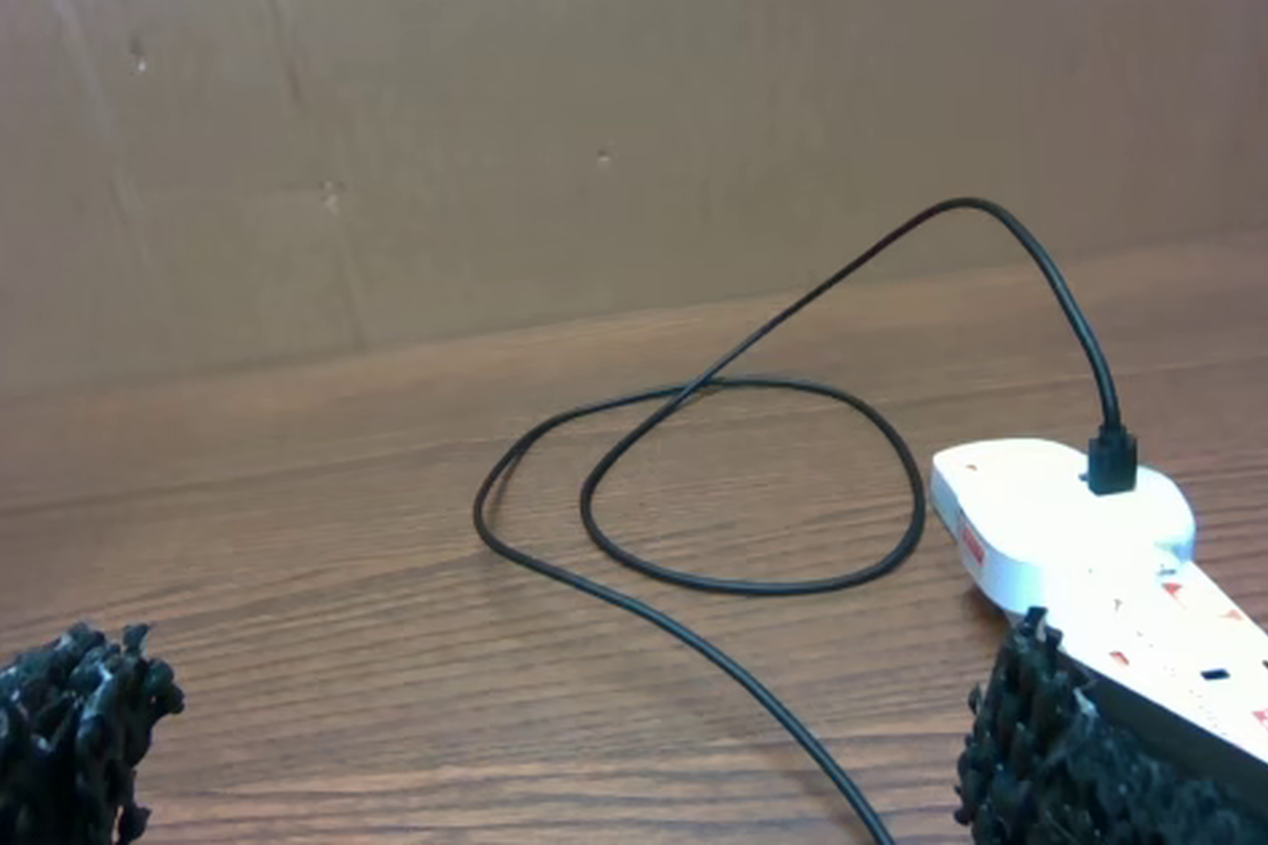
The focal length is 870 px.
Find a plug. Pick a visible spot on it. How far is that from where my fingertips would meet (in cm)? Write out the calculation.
Where the fingertips would meet: pixel (565, 678), depth ≈ 9.5 cm
Plug: pixel (1114, 453), depth ≈ 28.5 cm
Forward = object depth − fingertip depth = 28.5 − 9.5 = 19.0 cm
Right of the fingertips ≈ 18.1 cm
Down from the fingertips ≈ -0.4 cm
Total distance = √(forward² + right² + down²) = √(19.0² + 18.1² + (-0.4)²) = 26.2 cm
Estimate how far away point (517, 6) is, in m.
0.553
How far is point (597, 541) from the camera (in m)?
0.401
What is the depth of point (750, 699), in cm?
31.0
